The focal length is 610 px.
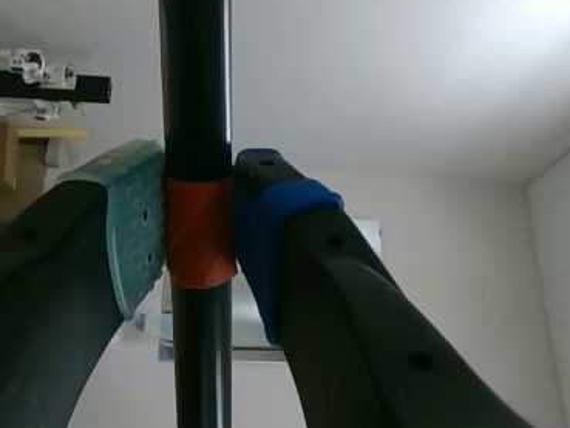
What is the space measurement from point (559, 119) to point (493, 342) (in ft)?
3.17

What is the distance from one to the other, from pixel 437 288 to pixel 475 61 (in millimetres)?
1102

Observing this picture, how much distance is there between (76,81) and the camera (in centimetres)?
172.9

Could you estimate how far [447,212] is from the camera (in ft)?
9.06

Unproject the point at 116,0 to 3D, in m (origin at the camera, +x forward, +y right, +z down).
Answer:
(1.610, -0.468, -0.591)

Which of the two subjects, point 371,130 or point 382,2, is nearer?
point 382,2

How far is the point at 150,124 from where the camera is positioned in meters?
2.30

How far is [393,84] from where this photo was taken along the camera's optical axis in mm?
2035

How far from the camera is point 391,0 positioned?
1.63 metres

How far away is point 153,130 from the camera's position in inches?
92.01

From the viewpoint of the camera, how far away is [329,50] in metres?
1.85

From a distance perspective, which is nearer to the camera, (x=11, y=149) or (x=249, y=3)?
(x=249, y=3)

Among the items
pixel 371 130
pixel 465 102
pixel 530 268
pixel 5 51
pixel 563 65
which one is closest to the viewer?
pixel 5 51

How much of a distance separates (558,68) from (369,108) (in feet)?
2.07

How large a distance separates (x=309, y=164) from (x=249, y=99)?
605 mm

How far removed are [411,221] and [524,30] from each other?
1.15 metres

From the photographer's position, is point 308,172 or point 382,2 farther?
point 308,172

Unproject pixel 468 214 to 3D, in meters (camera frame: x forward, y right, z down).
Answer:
(2.770, 0.824, -0.004)

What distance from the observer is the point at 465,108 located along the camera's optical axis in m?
2.17

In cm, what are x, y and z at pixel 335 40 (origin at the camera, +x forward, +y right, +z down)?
(180.9, 15.5, -52.7)

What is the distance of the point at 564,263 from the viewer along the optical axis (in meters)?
2.52

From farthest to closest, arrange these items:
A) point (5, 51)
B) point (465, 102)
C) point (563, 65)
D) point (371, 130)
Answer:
point (371, 130), point (465, 102), point (563, 65), point (5, 51)

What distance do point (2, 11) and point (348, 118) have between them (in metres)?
1.24
